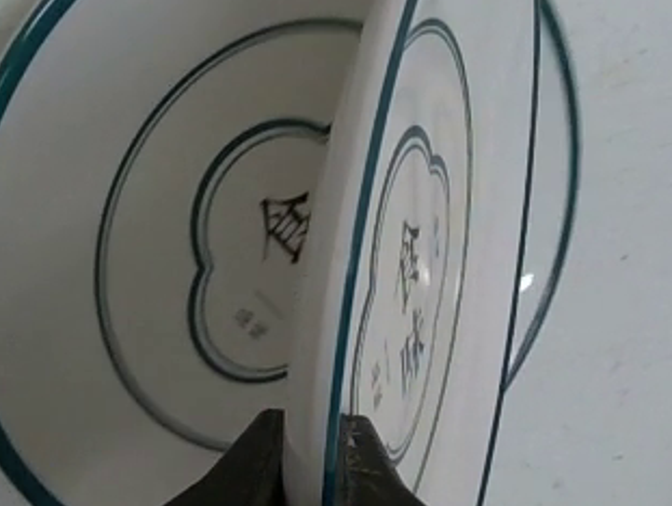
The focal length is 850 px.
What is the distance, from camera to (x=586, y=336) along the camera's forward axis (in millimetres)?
322

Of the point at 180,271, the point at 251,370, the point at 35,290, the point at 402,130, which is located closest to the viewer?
the point at 402,130

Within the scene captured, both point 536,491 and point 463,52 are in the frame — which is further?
point 536,491

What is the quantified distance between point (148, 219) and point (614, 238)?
0.602 feet

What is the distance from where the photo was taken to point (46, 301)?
0.632ft

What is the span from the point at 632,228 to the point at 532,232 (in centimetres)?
5.9

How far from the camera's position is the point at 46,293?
0.192 metres

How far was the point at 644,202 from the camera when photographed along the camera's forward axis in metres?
0.317

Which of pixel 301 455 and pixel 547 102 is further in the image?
pixel 547 102

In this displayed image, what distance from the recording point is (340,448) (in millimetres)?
118

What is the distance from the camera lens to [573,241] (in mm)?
298

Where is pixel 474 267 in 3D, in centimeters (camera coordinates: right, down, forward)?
(3.7, 0.4, 22.6)

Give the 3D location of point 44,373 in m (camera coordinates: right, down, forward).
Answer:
(-0.068, 0.028, 0.198)

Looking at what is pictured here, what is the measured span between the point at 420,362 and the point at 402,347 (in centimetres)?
1.5

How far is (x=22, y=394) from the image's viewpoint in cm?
19.6

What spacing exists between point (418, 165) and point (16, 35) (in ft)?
0.275

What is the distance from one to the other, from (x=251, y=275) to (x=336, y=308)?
0.367 feet

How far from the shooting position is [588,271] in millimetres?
310

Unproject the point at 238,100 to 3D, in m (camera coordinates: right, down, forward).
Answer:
(-0.023, -0.036, 0.206)

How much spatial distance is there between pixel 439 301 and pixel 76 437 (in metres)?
0.096

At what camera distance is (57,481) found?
0.209m

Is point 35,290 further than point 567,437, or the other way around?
point 567,437

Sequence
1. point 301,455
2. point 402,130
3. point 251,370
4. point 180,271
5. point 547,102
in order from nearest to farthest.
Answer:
1. point 301,455
2. point 402,130
3. point 180,271
4. point 251,370
5. point 547,102
